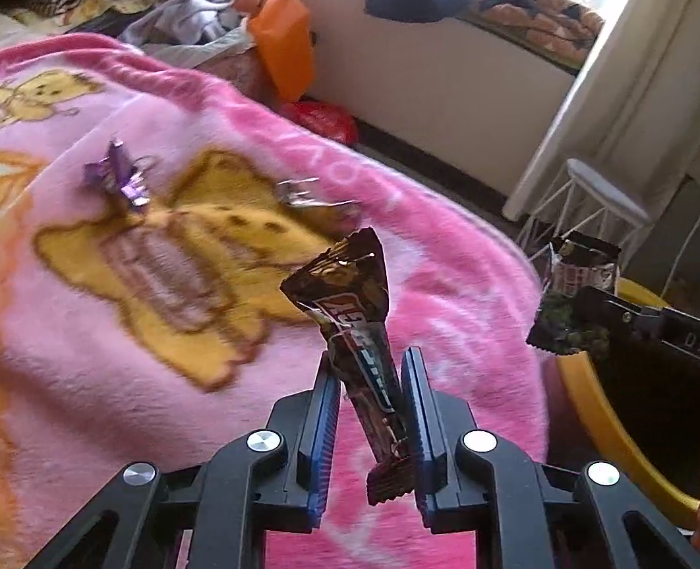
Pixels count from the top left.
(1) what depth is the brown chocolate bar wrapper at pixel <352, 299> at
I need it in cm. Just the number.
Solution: 11.5
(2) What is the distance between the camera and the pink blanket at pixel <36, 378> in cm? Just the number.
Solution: 14.2
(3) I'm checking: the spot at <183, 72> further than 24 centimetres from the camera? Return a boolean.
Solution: True
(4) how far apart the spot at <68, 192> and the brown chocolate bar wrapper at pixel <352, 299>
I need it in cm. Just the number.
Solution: 24.7
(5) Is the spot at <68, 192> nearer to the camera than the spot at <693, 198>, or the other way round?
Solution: spot at <68, 192>
